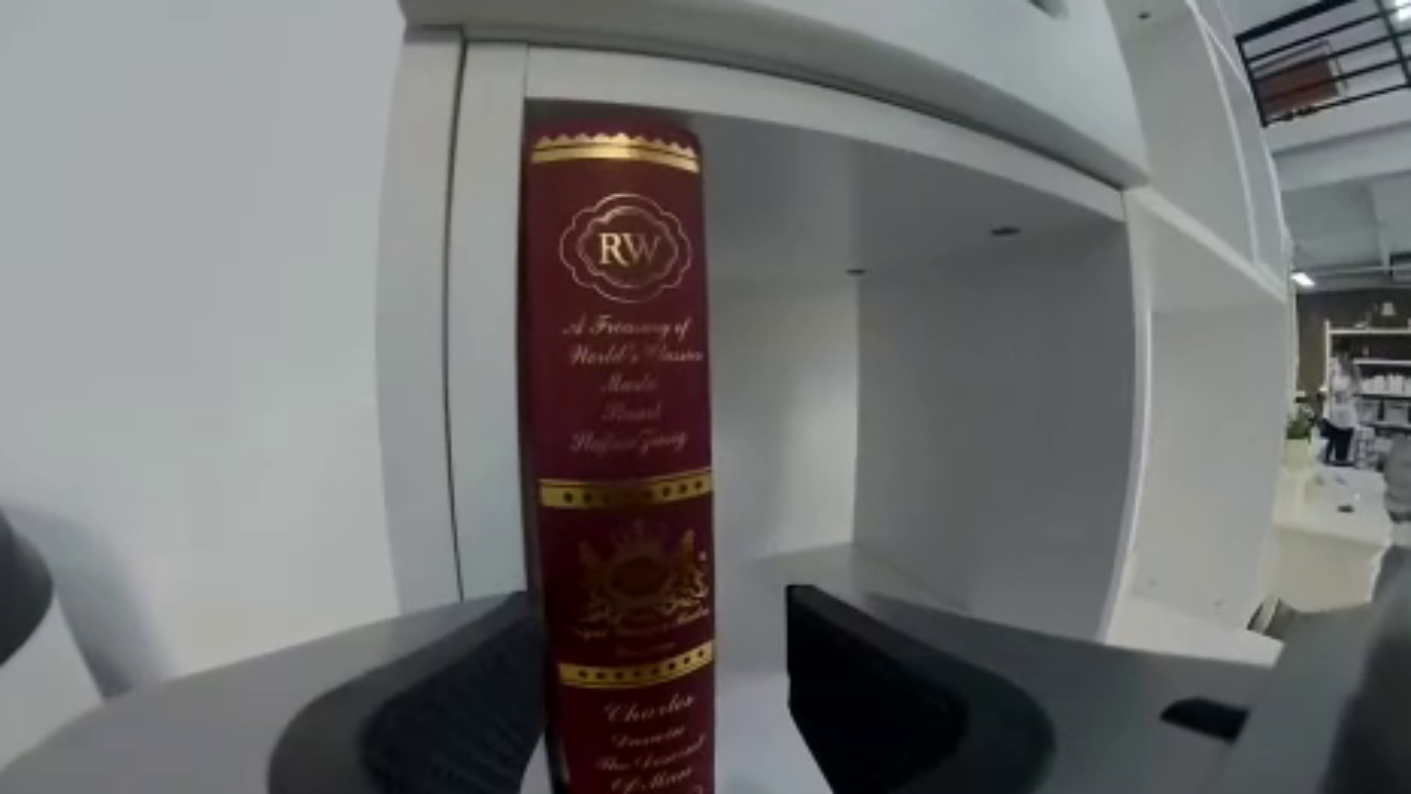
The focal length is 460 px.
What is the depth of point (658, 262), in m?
0.103
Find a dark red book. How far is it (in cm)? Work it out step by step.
Pixel: (610, 207)
Edges: (535, 498), (711, 493)
Span in the image = sqrt((711 - 535)**2 + (498 - 493)**2) = 176 px
True span ~ 4.1 cm
Distance = focal length * true span / span in the image = 460 * 4.1 / 176 = 10.7 cm
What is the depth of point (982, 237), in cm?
21.1
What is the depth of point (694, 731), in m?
0.107
